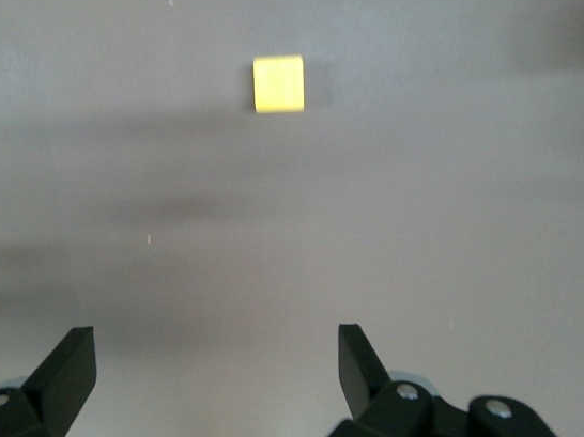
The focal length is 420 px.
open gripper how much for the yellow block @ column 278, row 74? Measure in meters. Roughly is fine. 0.05 meters
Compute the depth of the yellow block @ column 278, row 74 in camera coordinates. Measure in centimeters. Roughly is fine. I'd say 41 centimeters.
